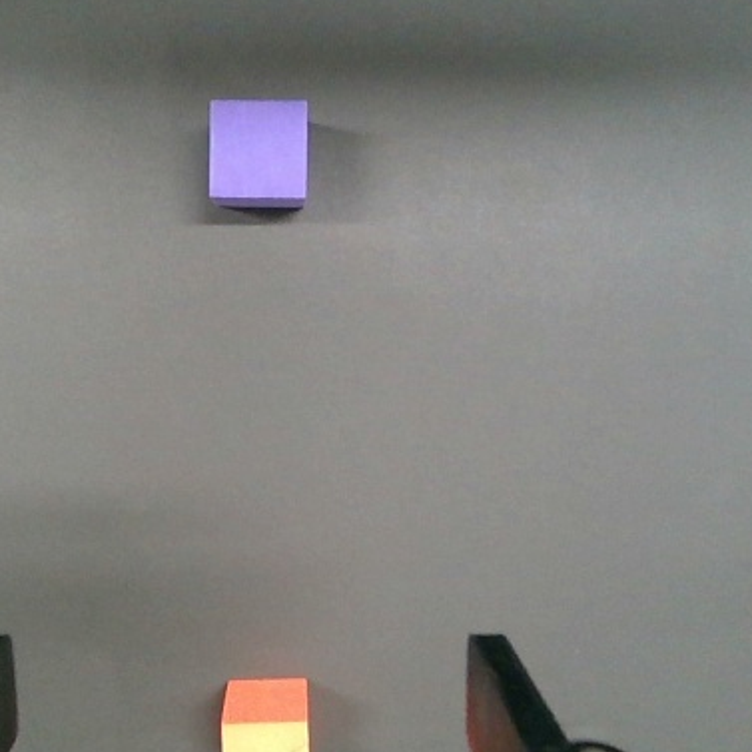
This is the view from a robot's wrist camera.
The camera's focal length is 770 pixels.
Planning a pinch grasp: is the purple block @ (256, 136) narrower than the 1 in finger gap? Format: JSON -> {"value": false}
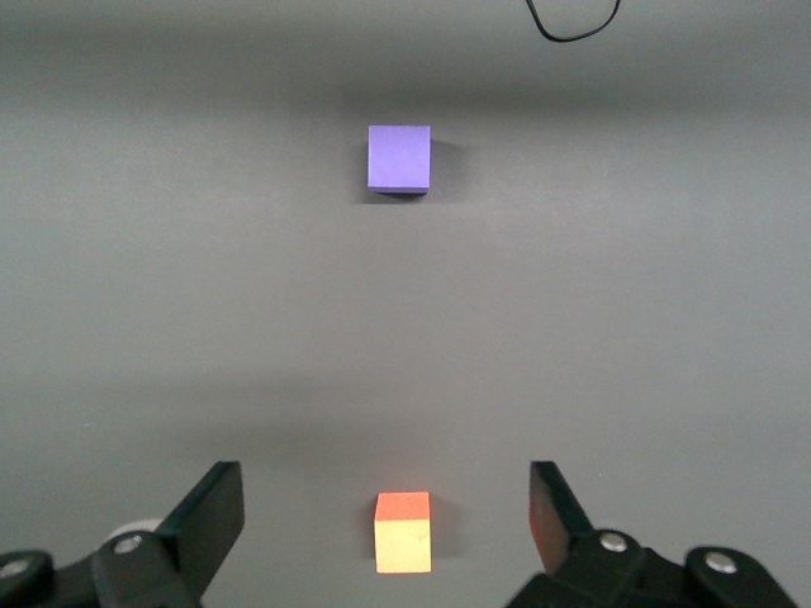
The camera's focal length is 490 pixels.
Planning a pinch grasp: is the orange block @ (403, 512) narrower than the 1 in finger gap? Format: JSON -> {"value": false}
